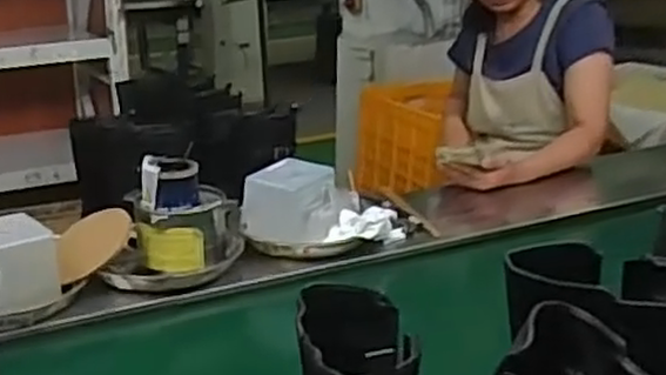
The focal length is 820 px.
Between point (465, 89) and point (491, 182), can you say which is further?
point (465, 89)

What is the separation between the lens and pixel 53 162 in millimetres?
2362

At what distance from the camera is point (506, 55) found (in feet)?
6.373

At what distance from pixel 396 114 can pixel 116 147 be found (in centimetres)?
111.4

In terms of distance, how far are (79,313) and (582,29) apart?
1.163 metres

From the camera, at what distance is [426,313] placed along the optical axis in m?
1.590

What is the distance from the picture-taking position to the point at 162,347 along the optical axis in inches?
53.17

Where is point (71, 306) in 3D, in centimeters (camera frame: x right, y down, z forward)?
(-37.3, 16.9, 112.2)

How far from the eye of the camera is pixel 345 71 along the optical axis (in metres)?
2.848

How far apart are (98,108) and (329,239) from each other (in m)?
1.732

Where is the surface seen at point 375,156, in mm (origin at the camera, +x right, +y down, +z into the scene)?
(114, -87, 2497)

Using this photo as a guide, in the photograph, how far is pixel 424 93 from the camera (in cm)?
276.1

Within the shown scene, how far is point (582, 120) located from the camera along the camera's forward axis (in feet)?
5.894

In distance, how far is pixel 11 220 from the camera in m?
1.123

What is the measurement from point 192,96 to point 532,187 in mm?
780

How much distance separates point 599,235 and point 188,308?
0.766m

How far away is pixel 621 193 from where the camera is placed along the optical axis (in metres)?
2.018

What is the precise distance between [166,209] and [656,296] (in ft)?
2.504

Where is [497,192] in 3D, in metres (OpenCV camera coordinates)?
(0.318, 0.013, 1.739)
